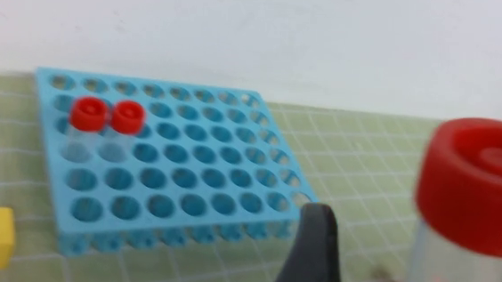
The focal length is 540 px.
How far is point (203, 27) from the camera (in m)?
0.644
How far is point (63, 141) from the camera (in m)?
0.496
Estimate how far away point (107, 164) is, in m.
0.500
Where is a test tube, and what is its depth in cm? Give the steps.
Pixel: (89, 110)
Endpoints: (76, 162), (93, 97)
Apparent span = sqrt((93 - 76)^2 + (162 - 97)^2) = 67 px
Actual span: about 6.2 cm
Distance from the camera = focal length * actual span / apparent span = 540 * 6.2 / 67 = 50.0 cm
